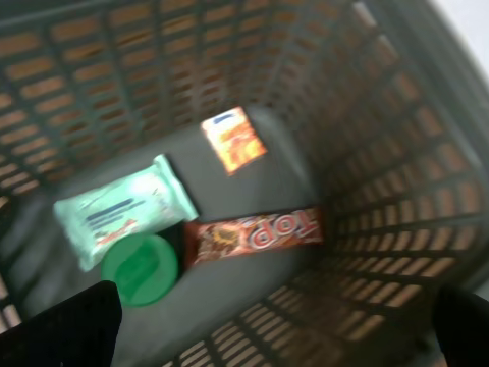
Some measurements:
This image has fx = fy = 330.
When laying out callouts, which side of the pale green packet at <140, 204>, right or left, is farther from the gripper?
(A) left
(B) right
A

If I crop the image to keep only what lies left of the gripper, will the pale green packet at <140, 204> still be in the crop?
(A) no
(B) yes
B

Which edge of the orange packet at <227, 128>, right or left as the camera sees it, should a person grab to hold it at the end farthest from the gripper?
(A) right
(B) left
B

